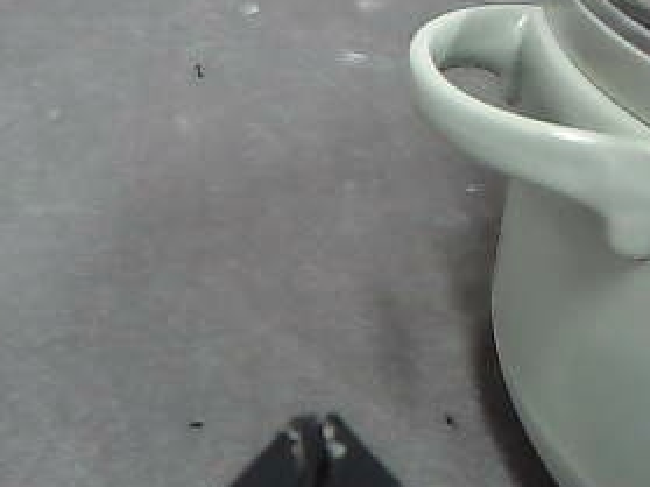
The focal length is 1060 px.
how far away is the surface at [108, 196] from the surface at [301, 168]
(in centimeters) Around 8 cm.
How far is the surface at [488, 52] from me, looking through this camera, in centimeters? Depth: 25 cm.
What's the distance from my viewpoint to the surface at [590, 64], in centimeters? Looks like 22 cm.
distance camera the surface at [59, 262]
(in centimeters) Estimated at 37 cm.
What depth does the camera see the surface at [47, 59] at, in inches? Its depth is about 20 in.
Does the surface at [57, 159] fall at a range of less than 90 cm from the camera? yep
